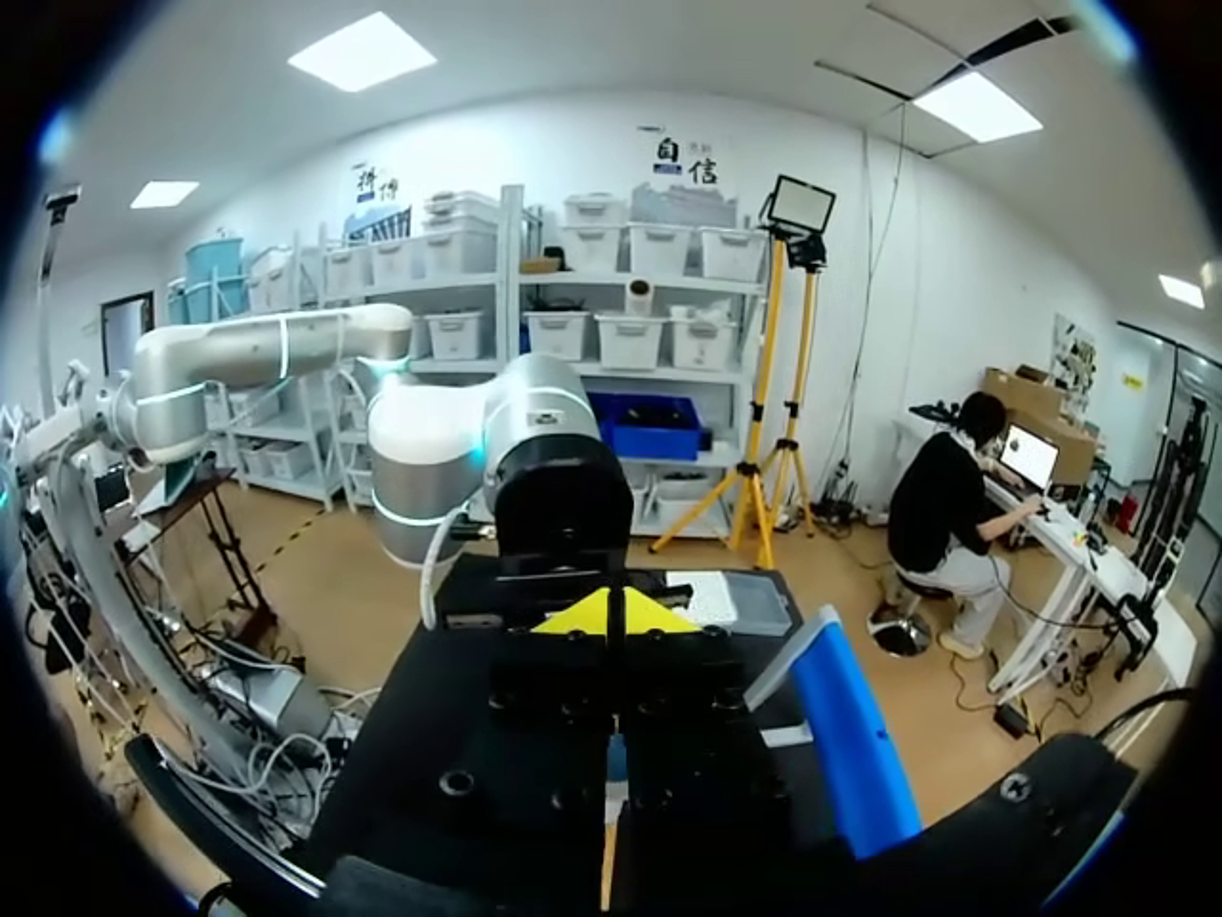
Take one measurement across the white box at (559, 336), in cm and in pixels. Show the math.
Actual size ≈ 24.8 cm
Opposite edges: (529, 336), (583, 336)
Size in the image = 583 − 529 = 54 px
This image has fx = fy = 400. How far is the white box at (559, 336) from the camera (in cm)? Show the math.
Depth = focal length × actual size ÷ size in the image = 400 × 24.8 ÷ 54 = 183.7 cm
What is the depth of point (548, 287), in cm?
205.8
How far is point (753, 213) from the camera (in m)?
1.937
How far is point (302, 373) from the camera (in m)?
0.477
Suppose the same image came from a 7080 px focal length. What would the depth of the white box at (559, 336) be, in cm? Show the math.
Depth = focal length × actual size ÷ size in the image = 7080 × 24.8 ÷ 54 = 3251.6 cm
